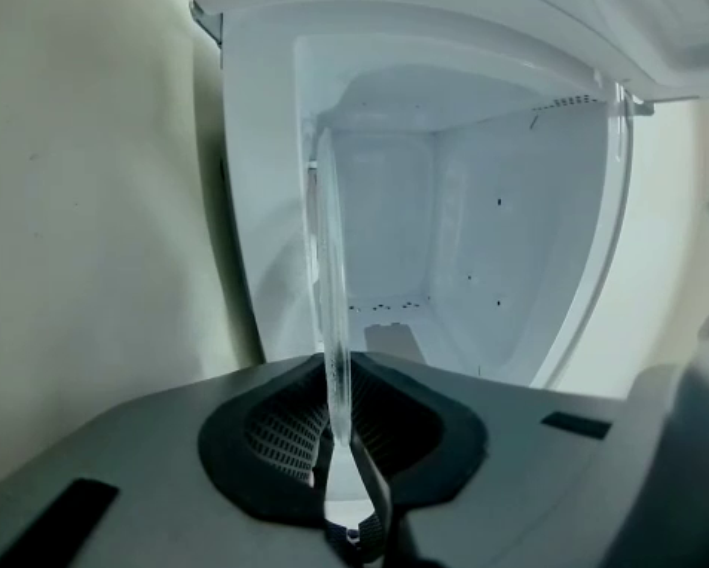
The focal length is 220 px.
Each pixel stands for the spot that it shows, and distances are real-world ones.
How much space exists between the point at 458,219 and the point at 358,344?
229 mm

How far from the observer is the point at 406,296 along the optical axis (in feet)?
1.357

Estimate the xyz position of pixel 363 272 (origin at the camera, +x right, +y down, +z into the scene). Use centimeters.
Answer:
(1.6, -1.9, 39.1)

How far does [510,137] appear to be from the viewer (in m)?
0.170

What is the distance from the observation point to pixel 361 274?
391mm

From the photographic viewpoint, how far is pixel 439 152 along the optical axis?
0.295 meters

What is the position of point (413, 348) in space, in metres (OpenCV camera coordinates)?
(0.084, 0.093, 0.317)

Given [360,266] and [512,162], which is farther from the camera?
[360,266]

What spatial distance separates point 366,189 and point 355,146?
67 mm

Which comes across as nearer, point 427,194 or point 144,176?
point 144,176

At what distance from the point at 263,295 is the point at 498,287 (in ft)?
0.791

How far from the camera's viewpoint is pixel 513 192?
192 mm

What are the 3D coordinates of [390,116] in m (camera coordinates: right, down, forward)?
(0.044, -0.187, 0.209)

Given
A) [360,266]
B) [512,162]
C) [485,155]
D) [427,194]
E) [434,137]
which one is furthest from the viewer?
[360,266]

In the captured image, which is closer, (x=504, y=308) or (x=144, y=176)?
(x=144, y=176)

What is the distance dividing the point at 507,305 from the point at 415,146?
254mm

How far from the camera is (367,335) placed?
1.106 feet

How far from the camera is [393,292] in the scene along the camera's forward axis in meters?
0.413

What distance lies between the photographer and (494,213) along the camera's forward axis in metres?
0.226

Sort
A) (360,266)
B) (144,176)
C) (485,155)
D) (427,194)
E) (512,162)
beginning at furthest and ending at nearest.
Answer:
(360,266)
(427,194)
(485,155)
(512,162)
(144,176)

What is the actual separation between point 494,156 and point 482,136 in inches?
1.15

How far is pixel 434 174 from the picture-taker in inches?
12.62

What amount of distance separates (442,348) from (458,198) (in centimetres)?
21.3
